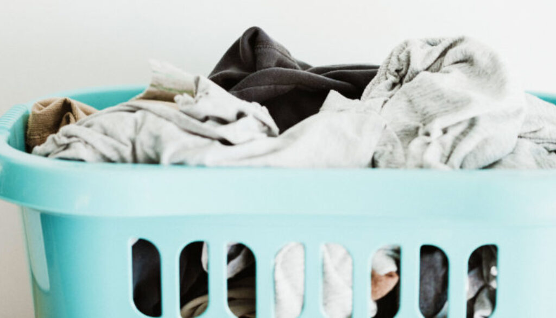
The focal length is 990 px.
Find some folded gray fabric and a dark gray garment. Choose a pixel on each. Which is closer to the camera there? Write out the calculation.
Folded gray fabric: at (219, 132), depth: about 84.4 cm
Dark gray garment: at (283, 78), depth: about 100.8 cm
Comparison: 84.4 < 100.8
Answer: folded gray fabric
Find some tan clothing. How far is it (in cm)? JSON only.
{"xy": [53, 117], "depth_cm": 100.0}
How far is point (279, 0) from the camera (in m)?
1.24
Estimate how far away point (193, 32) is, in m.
1.25
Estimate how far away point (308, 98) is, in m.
1.04
